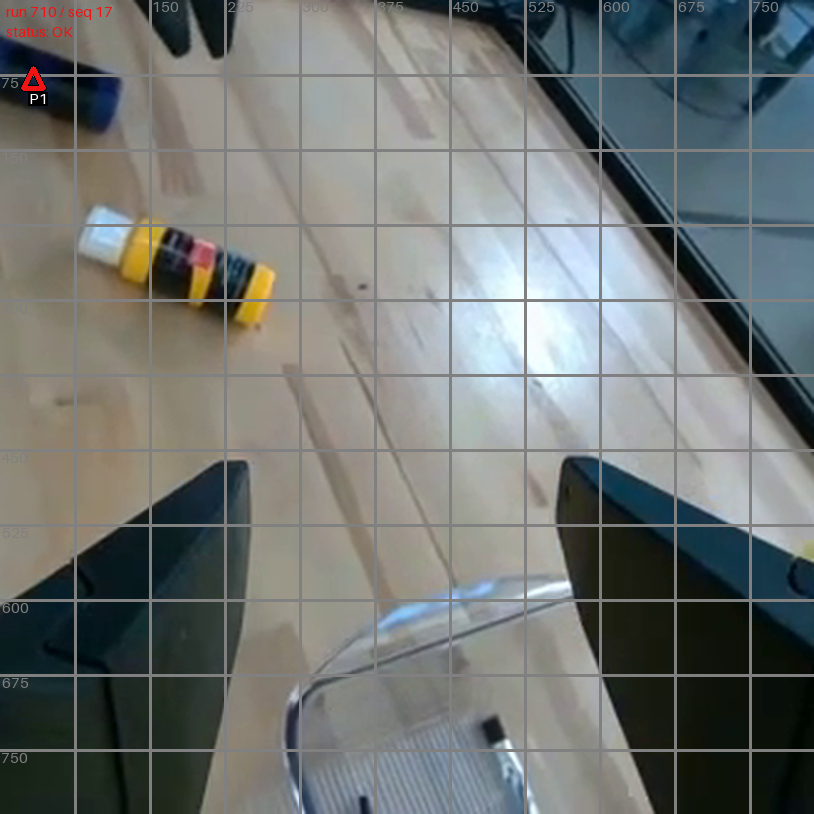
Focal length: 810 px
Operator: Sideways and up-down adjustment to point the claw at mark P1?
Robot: 19.4 cm to the left and 4.7 cm up
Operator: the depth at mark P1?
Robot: Approx. 46.5 cm
